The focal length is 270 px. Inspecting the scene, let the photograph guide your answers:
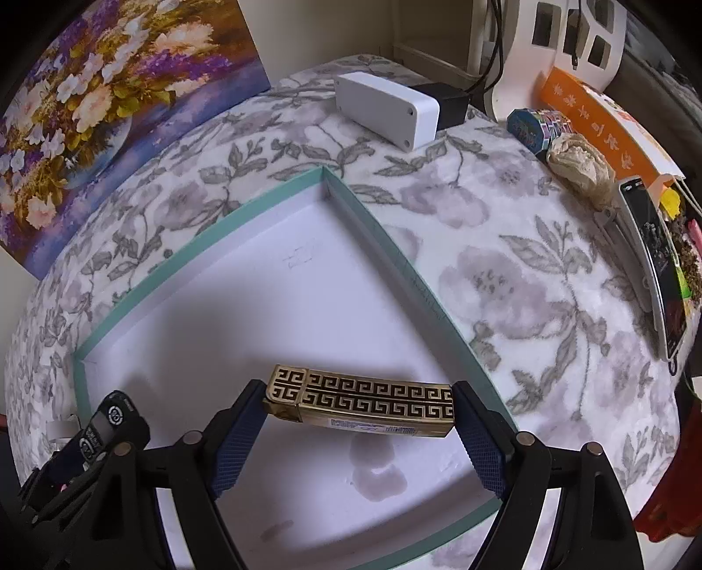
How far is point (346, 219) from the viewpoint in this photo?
181 mm

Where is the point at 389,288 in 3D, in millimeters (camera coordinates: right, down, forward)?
(20, -13, 163)

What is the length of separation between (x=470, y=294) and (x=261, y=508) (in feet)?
0.621

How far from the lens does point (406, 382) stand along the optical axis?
0.109m

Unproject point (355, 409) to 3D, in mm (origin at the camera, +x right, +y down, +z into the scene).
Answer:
(0, 39, 99)

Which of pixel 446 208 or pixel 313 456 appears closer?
pixel 313 456

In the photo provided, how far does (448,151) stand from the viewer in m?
0.203

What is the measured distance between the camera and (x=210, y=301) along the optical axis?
174mm

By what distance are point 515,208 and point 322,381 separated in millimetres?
191

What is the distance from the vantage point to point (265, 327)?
6.44 inches

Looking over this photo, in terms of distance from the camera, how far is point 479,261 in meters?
0.165

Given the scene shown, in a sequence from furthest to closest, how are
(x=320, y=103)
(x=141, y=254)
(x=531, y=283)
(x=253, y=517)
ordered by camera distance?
(x=320, y=103), (x=141, y=254), (x=531, y=283), (x=253, y=517)

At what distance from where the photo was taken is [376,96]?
180 millimetres

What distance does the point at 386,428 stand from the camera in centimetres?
10.1

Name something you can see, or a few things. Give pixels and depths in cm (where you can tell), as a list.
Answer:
- orange box [601,123]
- white box [386,108]: 18.2 cm
- phone [658,263]
- flower painting [110,105]

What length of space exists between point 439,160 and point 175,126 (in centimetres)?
36.0

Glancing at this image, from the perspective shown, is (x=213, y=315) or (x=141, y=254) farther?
(x=141, y=254)

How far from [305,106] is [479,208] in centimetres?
23.2
